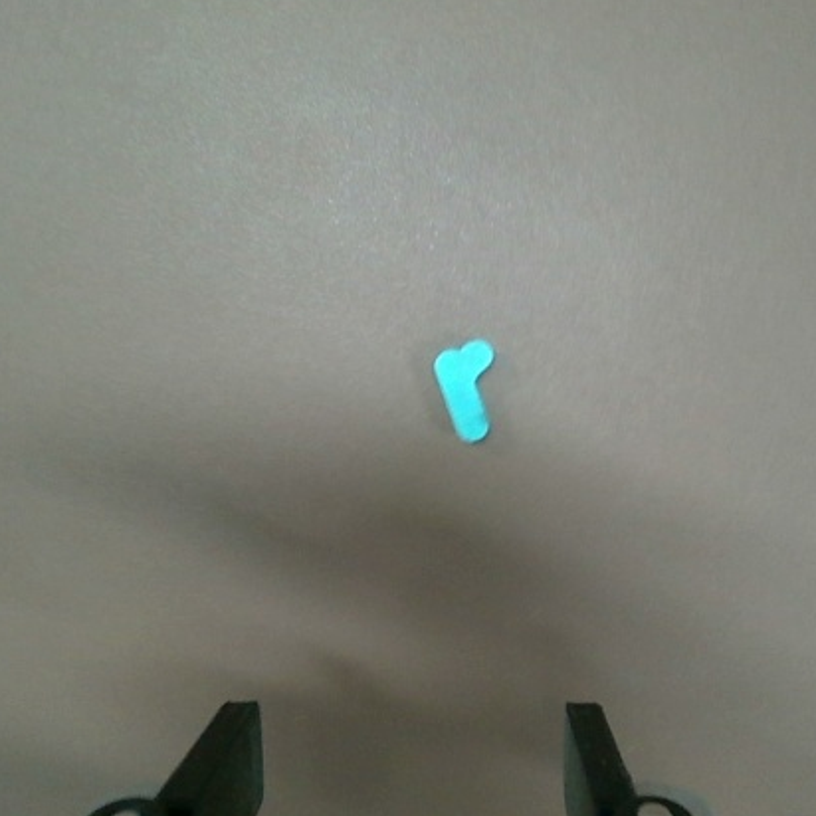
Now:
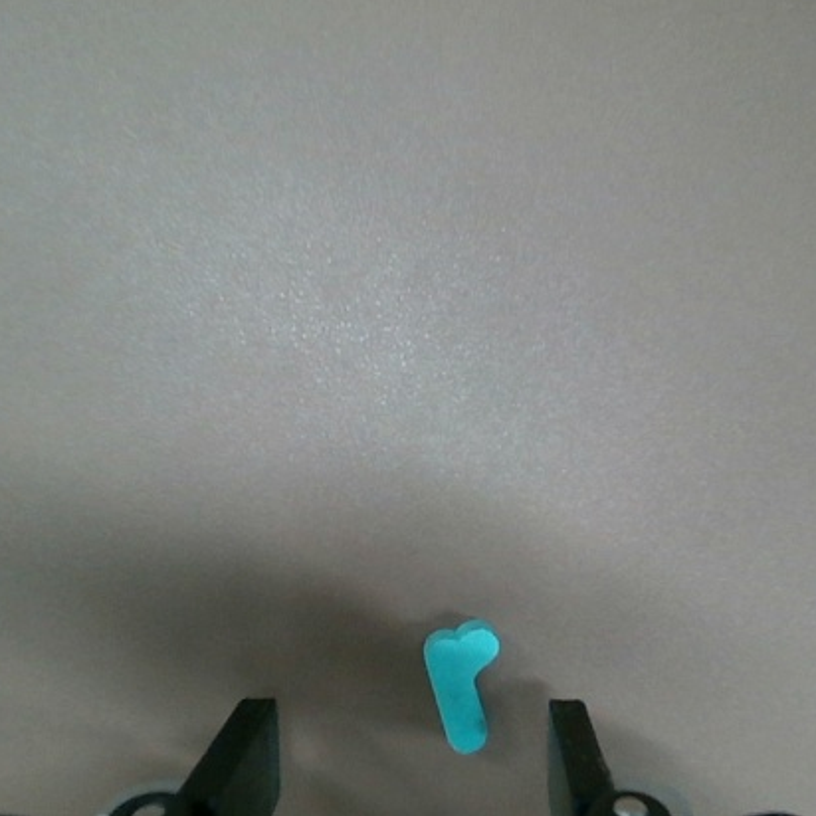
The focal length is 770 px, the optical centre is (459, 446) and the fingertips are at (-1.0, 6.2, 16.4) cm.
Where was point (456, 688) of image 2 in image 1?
[461, 388]
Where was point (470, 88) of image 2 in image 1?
out of view
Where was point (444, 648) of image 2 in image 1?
[449, 357]
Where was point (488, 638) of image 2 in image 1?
[483, 348]
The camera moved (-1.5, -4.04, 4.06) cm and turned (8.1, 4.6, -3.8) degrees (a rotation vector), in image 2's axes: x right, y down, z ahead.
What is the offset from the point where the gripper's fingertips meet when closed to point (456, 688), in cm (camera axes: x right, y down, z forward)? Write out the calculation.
In image 1: (461, 388)
Lens distortion: small
With the camera's turn undone = (461, 388) rotated by (-8.1, -4.6, 3.8) degrees = (399, 495)
Shift in y = 495 - 688 = -193 px
Pixels from centre = 495 - 446 = 49 px
Depth = (focal length * move down - pixels from centre * move ahead) / shift = (770 * (-4.04) - 49 * 4.06) / (-193) = (-3110.8 - 198.94) / (-193) = -3309.74 / (-193) = 17.1 cm
Right of the camera = (x - centre x) * depth / focal length = (456 - 459) * 17.1 / 770 = -0.1 cm
Down from the camera = (y - centre y) * depth / focal length = (688 - 446) * 17.1 / 770 = 5.4 cm
Offset = (right, down, depth) - fingertips = (-0.1, 5.4, 17.1) - (-1.0, 6.2, 16.4) = (0.9, -0.8, 0.7) cm
Would the fingertips close on that exact spot? maybe
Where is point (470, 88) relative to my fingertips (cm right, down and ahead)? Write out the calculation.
In image 1: out of view, so can't triangulate
Depth by eye ≈ 17.3 cm
Right of the camera = (x - centre x) * depth / focal length = (470 - 459) * 17.3 / 770 = 0.2 cm
Down from the camera = (y - centre y) * depth / focal length = (88 - 446) * 17.3 / 770 = -8.0 cm
Offset = (right, down, depth) - fingertips = (0.2, -8.0, 17.3) - (-1.0, 6.2, 16.4) = (1.2, -14.2, 0.9) cm
Would the fingertips close on that exact spot? no
